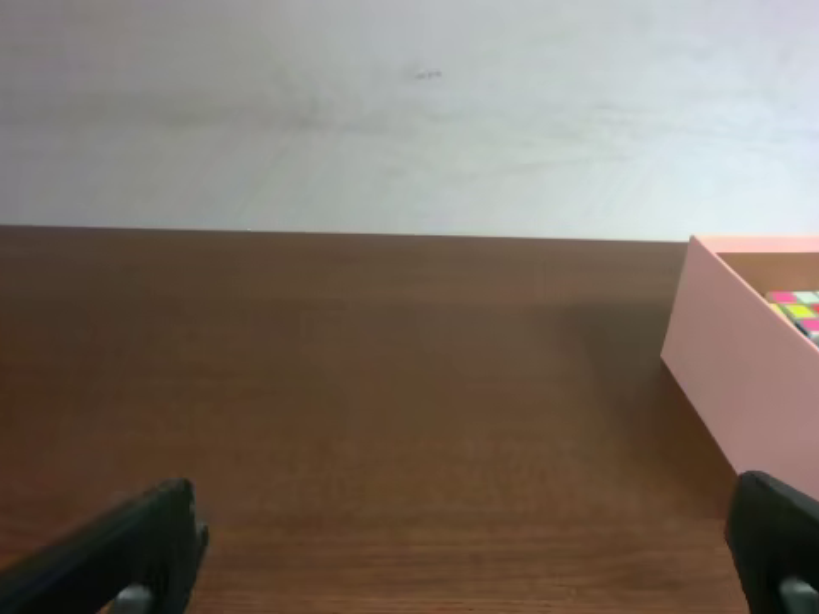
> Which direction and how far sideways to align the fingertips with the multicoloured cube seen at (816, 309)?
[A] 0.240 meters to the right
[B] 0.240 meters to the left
A
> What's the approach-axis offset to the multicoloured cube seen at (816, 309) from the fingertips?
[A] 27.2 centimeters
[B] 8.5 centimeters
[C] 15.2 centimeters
A
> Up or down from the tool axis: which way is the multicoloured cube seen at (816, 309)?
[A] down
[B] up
A
